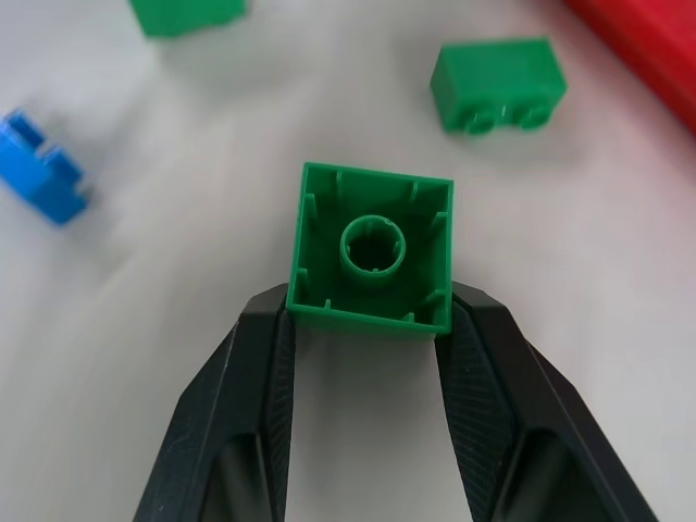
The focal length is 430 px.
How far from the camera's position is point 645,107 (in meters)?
0.122

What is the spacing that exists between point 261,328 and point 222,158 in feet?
0.200

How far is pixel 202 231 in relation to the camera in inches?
4.28

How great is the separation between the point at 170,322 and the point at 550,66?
0.114 meters

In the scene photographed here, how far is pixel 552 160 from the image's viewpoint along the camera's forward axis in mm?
117

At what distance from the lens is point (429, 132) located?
119 mm

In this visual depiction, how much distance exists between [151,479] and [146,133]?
0.093m

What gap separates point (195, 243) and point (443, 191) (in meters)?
0.061

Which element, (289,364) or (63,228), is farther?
(63,228)

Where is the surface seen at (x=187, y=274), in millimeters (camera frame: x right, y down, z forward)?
(-38, 3, 105)

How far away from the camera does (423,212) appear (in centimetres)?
9.6

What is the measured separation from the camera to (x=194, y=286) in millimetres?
104

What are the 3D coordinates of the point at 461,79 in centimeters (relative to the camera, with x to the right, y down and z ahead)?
(3.0, -4.5, 10.7)

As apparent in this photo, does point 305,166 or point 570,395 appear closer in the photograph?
point 570,395

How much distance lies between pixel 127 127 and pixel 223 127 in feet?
0.087

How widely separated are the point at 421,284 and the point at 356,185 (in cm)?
2.5

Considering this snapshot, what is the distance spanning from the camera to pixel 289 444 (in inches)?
3.05

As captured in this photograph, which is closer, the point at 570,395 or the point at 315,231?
the point at 570,395

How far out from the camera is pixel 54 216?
10.5 centimetres

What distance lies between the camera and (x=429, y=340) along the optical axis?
0.095 meters

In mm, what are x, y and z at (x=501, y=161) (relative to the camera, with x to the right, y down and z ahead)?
(44, -27, 117)
